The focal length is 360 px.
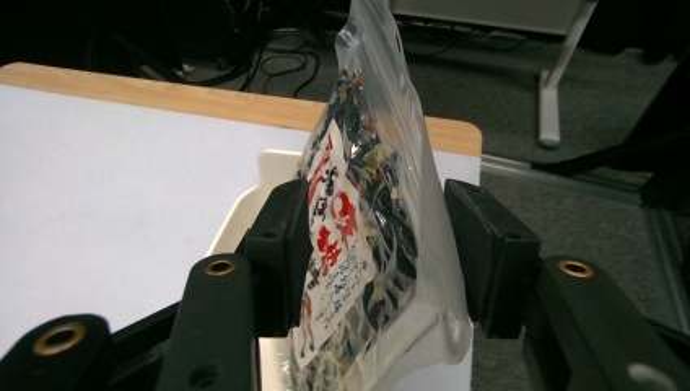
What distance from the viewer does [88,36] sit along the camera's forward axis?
1331 mm

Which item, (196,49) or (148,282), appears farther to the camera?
(196,49)

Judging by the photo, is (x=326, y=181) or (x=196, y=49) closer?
(x=326, y=181)

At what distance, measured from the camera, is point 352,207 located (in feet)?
0.464

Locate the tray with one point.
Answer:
(244, 209)

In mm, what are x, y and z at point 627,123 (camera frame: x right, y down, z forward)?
(1077, -274, 1335)

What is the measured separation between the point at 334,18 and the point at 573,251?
62.50 inches

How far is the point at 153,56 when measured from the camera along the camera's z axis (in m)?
1.473

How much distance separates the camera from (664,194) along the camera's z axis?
105.1 centimetres

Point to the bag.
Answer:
(366,227)

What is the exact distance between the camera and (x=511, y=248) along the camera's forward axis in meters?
0.071

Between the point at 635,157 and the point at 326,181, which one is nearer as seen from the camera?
the point at 326,181

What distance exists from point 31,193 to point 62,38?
49.03 inches

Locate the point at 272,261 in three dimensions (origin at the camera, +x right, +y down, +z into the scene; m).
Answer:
(-0.015, 0.014, 0.073)

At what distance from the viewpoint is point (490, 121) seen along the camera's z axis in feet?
4.492

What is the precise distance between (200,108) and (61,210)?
0.214 m

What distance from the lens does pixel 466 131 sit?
44.4 cm

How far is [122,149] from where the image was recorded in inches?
16.79

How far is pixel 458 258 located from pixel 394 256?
0.055ft
